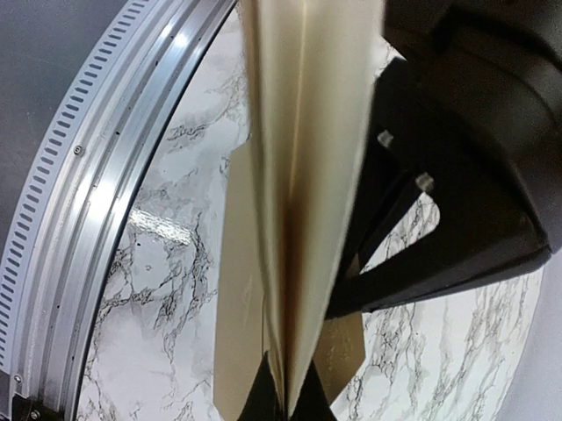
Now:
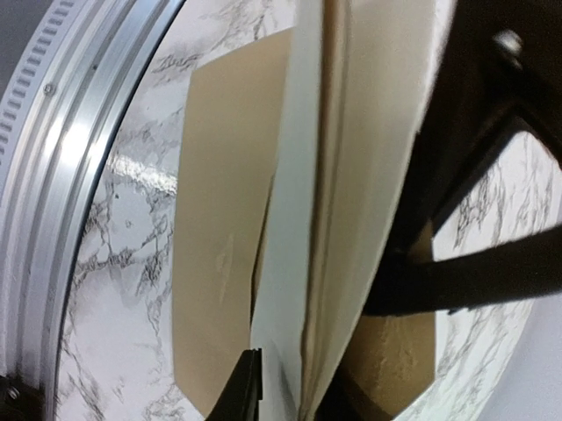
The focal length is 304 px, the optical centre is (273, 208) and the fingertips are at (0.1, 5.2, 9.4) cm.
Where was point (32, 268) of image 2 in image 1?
[61, 303]
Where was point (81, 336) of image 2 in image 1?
[103, 364]
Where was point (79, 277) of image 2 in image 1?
[104, 311]
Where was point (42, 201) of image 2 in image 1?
[72, 245]
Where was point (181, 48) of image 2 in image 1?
[190, 119]
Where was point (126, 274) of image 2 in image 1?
[145, 310]
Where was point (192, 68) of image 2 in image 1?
[200, 137]
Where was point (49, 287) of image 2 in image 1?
[76, 319]
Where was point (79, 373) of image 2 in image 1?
[99, 397]
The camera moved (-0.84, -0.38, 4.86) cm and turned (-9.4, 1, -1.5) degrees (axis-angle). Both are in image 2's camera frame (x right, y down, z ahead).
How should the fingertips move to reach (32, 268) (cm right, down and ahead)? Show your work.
Same point in image 1: (61, 303)
Lens distortion: too large to triangulate
Depth ≈ 20.9 cm
Right of the camera ≈ -21.6 cm
Down from the camera ≈ 5.4 cm
Offset = (right, down, depth) − fingertips = (-21.6, 5.4, 20.9) − (0.1, 5.2, 9.4) = (-21.7, 0.2, 11.5) cm
If I closed now, would that point be between the fingertips? no
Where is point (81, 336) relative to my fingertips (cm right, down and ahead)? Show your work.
Same point in image 1: (103, 364)
Lens distortion: too large to triangulate
Depth ≈ 22.3 cm
Right of the camera ≈ -17.7 cm
Down from the camera ≈ 11.7 cm
Offset = (right, down, depth) − fingertips = (-17.7, 11.7, 22.3) − (0.1, 5.2, 9.4) = (-17.8, 6.5, 12.9) cm
If I closed now, would that point be between the fingertips? no
